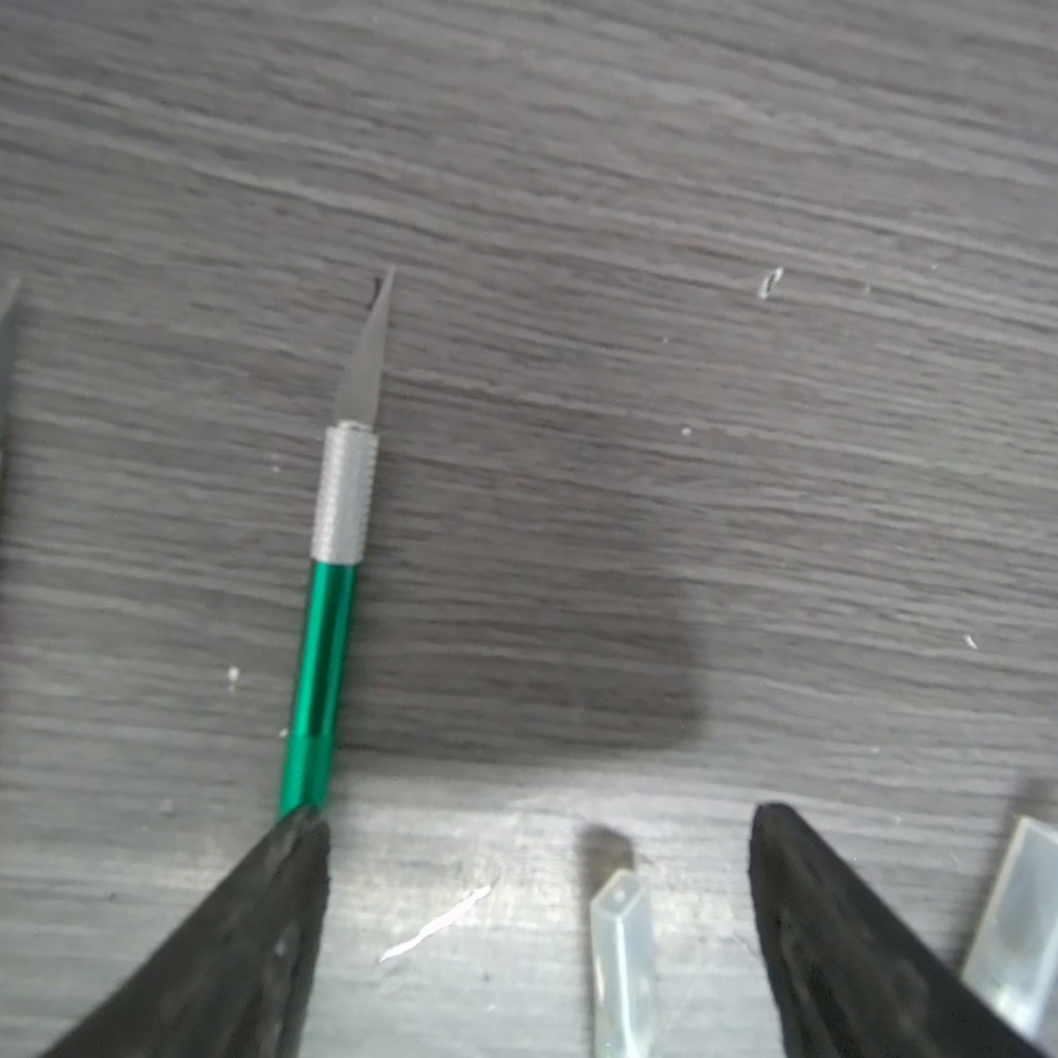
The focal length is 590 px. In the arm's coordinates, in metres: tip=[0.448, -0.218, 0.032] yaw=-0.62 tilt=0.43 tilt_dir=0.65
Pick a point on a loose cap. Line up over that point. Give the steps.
Loose cap: pixel (623, 944)
Where the gripper would land: (520, 808)
Gap right in the picture ≈ 0.017 m
Gap up in the picture ≈ -0.021 m
Picture right, in the arm's axes = (cos(yaw), sin(yaw)) = (cos(-0.62), sin(-0.62)) = (0.814, -0.581)
Picture up, in the arm's axes = (-sin(yaw), cos(yaw)) = (0.581, 0.814)
Move = gap right × picture right + gap up × picture up = 0.017 × (0.814, -0.581) + (-0.021) × (0.581, 0.814) = (0.002, -0.027) m
New position = tip + move = (0.448, -0.218) + (0.002, -0.027) = (0.450, -0.245) m
Distance to move = √(0.002² + (-0.027)²) = 0.027 m
Lined up before moving (within 0.02 m)? 0.027 ≥ 0.02, so no
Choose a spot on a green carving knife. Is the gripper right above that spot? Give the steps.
Green carving knife: pixel (321, 677)
Where the gripper would land: (520, 808)
Gap right in the picture ≈ -0.032 m
Gap up in the picture ≈ 0.025 m
Picture right, in the arm's axes = (cos(yaw), sin(yaw)) = (cos(-0.62), sin(-0.62)) = (0.814, -0.581)
Picture up, in the arm's axes = (-sin(yaw), cos(yaw)) = (0.581, 0.814)
Move = gap right × picture right + gap up × picture up = -0.032 × (0.814, -0.581) + 0.025 × (0.581, 0.814) = (-0.012, 0.039) m
New position = tip + move = (0.448, -0.218) + (-0.012, 0.039) = (0.436, -0.179) m
Distance to move = √((-0.012)² + 0.039²) = 0.041 m
Lined up (within 0.02 m)? 0.041 ≥ 0.02, so no
